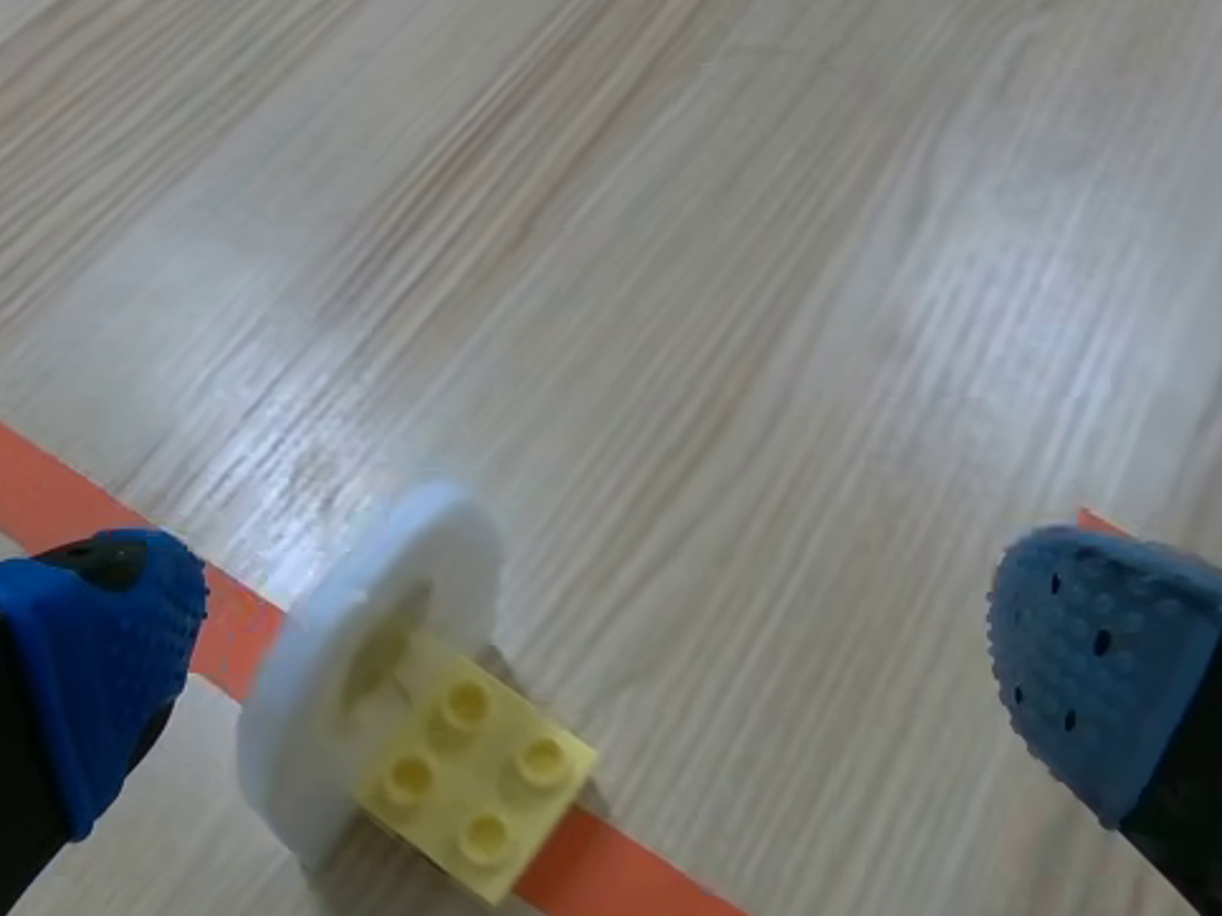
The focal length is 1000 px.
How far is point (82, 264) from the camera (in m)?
0.26
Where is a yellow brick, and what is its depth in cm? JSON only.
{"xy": [474, 778], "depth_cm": 17.7}
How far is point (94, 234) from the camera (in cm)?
26.1
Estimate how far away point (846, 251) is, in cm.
25.7
